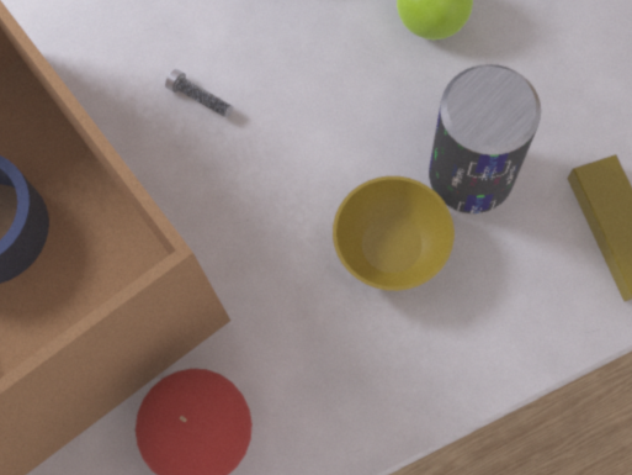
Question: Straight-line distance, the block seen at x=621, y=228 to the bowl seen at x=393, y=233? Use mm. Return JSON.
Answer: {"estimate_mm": 166}

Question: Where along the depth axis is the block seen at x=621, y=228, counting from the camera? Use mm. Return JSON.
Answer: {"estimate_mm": 690}

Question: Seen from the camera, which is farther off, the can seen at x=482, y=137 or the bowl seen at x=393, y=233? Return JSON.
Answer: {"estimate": "bowl"}

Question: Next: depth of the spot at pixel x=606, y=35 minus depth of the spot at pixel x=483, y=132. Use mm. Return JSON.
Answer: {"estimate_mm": 155}

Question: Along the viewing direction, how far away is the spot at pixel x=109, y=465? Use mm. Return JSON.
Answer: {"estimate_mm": 674}

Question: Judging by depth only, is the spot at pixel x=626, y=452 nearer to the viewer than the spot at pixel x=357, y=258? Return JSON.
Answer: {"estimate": false}

